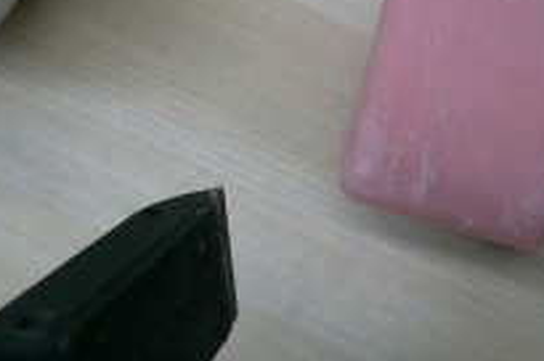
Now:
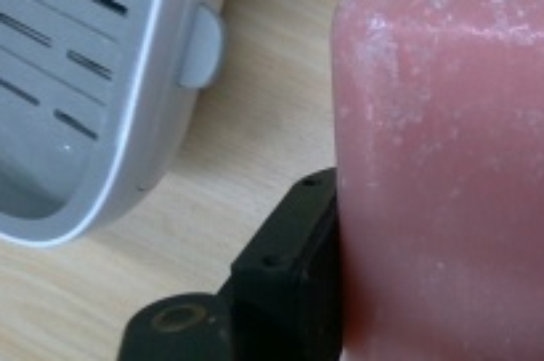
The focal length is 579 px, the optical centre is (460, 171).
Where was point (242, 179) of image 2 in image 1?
[108, 82]
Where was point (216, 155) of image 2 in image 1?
[79, 54]
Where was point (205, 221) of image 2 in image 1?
[60, 136]
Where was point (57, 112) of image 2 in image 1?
out of view
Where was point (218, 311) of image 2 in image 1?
on the gripper
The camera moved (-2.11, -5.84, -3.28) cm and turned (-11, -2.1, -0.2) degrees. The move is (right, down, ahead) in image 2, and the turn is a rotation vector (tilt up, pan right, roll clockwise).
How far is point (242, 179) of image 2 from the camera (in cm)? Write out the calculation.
Match in image 1: (108, 82)
Lens distortion: small
Corrected for the turn = (108, 82) rotated by (11, 2.1, 0.2) degrees = (121, -35)
Shift in y = -35 − 179 = -214 px
Pixels from centre = -35 − 171 = -206 px
Depth = (focal length × move down − pixels from centre × move ahead) ÷ shift = (579 × (-5.84) − (-206) × (-3.28)) ÷ (-214) = (-3381.36 − 675.68) ÷ (-214) = -4057.04 ÷ (-214) = 19.0 cm
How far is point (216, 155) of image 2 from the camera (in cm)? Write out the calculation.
Match in image 1: (79, 54)
Lens distortion: small
Corrected for the turn = (79, 54) rotated by (11, 2.1, 0.2) degrees = (88, -65)
Shift in y = -65 − 155 = -220 px
Pixels from centre = -65 − 171 = -236 px
Depth = (focal length × move down − pixels from centre × move ahead) ÷ shift = (579 × (-5.84) − (-236) × (-3.28)) ÷ (-220) = (-3381.36 − 774.08) ÷ (-220) = -4155.44 ÷ (-220) = 18.9 cm
